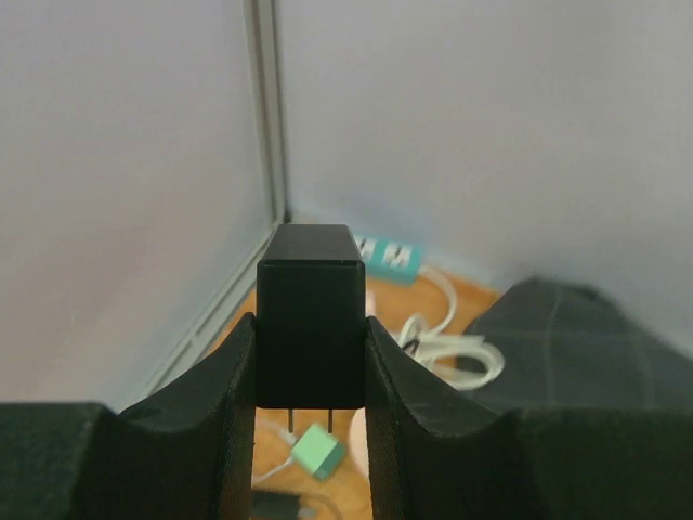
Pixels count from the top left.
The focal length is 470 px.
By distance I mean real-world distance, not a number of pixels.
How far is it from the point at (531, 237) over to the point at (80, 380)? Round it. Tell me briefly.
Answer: Roughly 54 cm in a straight line.
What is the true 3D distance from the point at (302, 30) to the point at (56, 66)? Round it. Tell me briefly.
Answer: Close to 27 cm.
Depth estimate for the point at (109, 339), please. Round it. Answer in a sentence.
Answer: I'd say 49 cm.
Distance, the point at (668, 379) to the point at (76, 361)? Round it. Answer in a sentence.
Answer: That's roughly 65 cm.
